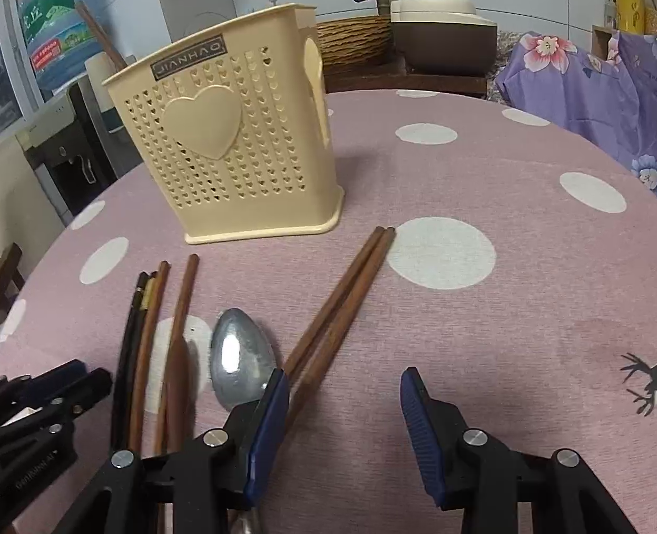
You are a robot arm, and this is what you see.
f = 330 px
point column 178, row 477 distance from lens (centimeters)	5.6
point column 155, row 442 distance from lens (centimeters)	13.2
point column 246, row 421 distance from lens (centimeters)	8.3
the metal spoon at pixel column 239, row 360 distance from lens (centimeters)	14.6
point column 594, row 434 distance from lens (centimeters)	9.4
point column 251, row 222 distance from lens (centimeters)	23.6
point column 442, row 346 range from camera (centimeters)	14.9
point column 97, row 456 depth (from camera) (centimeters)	13.0
